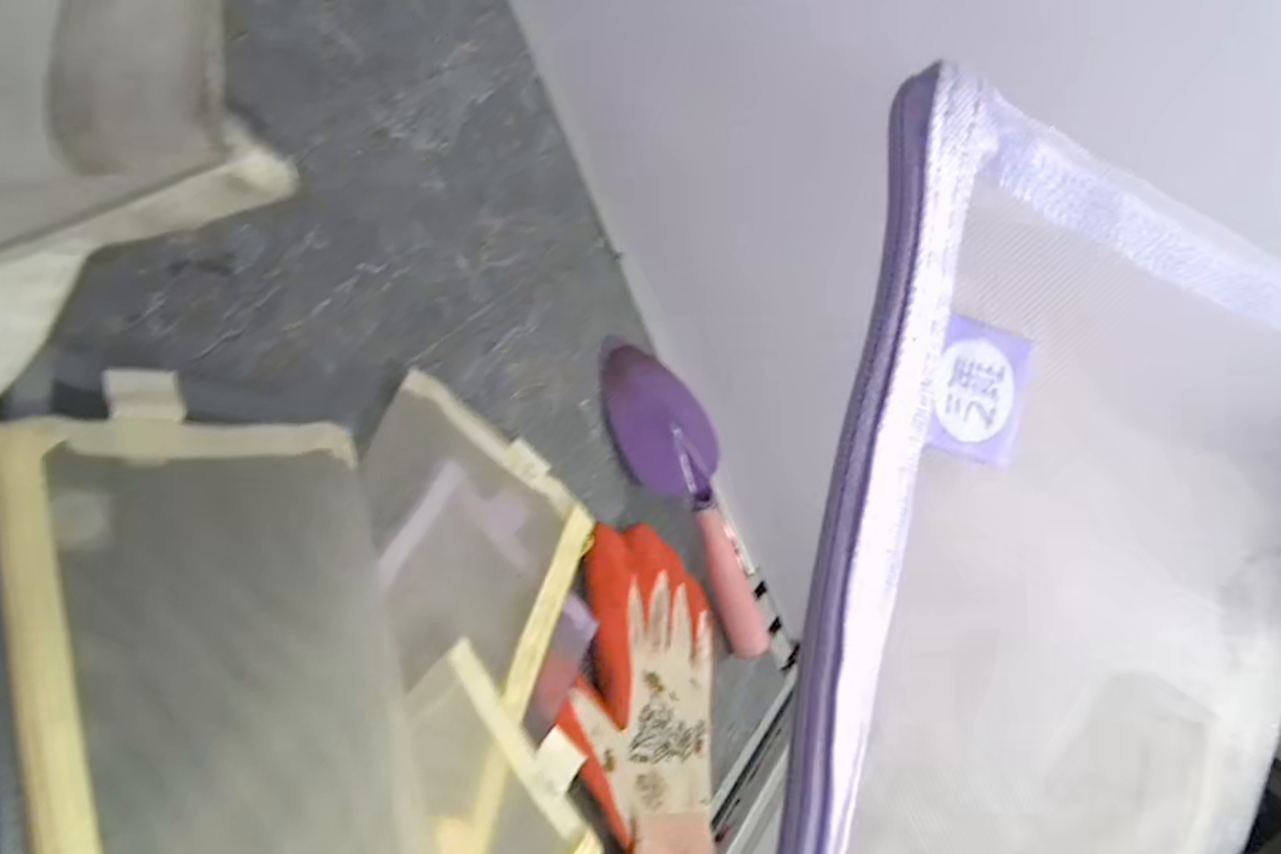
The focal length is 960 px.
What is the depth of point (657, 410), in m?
0.582
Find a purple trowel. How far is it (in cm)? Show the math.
Pixel: (664, 437)
Edge pixels: (613, 347), (753, 591)
Size in the image = √((753 - 613)² + (591 - 347)²) = 281 px
True size ≈ 16.8 cm
Distance = focal length · true size / size in the image = 960 · 16.8 / 281 = 57.4 cm
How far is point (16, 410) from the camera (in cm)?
31.6
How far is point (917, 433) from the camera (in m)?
0.127
